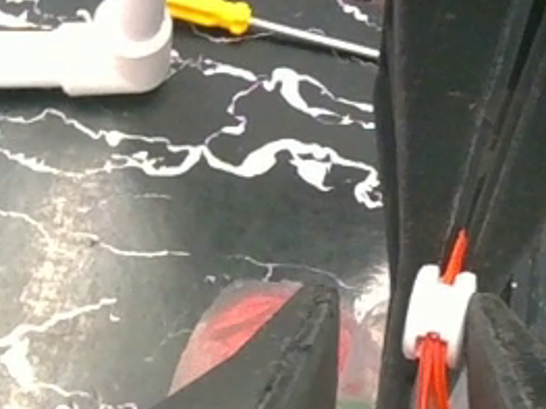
The vector from the surface at (x=337, y=9) to the surface at (x=246, y=65) has a length of 6 centimeters.
The distance from the camera to the surface at (x=262, y=100) is 47 centimeters.
The white slider at (x=441, y=304) lies at roughly 15 centimeters from the camera.
The estimated depth of the surface at (x=169, y=67) from the camera is 45 centimeters.
From the viewpoint of this photo, the surface at (x=11, y=393) is 40 centimeters away.
The surface at (x=246, y=65) sits 47 centimeters from the camera.
As far as I can tell, the surface at (x=337, y=9) is 49 centimeters from the camera.
In this image, the depth of the surface at (x=19, y=34) is roughly 43 centimeters.
